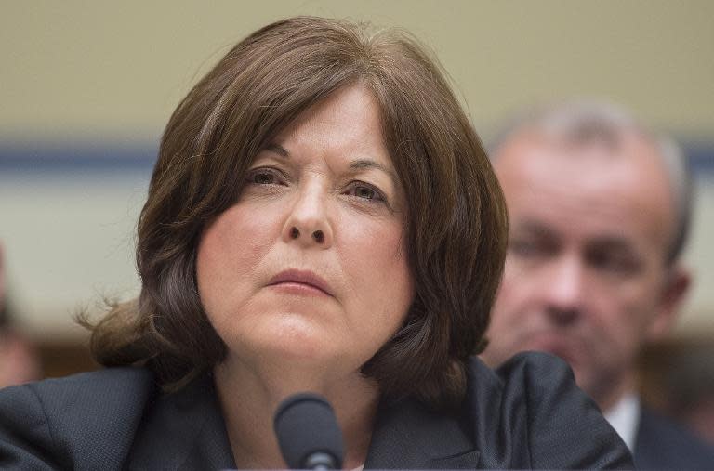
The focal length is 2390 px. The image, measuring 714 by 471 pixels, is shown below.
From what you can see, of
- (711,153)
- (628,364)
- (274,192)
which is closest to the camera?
(274,192)

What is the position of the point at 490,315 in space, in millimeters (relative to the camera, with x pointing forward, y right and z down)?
(4352, 243, 146)

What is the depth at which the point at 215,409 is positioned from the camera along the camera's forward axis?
4145mm

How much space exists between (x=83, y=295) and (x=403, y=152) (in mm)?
6835

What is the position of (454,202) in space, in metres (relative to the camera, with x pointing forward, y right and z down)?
(4.05, 0.16, -0.06)

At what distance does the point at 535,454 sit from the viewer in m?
4.00

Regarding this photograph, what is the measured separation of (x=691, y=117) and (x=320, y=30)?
24.6 ft

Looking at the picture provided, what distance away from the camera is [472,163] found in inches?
164

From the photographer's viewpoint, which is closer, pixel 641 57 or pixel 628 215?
pixel 628 215

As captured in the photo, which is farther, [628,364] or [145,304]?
[628,364]

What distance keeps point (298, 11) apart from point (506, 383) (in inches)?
258

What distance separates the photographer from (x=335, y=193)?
3889 millimetres

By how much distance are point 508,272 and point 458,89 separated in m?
1.68

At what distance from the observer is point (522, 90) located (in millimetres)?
11422

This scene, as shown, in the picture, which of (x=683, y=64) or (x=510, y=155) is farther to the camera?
(x=683, y=64)

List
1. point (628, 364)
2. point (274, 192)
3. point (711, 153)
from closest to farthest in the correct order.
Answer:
point (274, 192), point (628, 364), point (711, 153)

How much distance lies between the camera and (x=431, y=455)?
13.3ft

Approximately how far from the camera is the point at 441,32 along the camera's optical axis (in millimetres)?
11297

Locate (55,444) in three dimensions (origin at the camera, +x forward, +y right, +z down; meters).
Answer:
(3.78, -0.48, 0.33)

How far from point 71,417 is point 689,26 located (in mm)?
7882

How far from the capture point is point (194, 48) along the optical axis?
11.2 metres

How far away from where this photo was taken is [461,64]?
11.5 meters

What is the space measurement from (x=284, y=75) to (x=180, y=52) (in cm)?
738
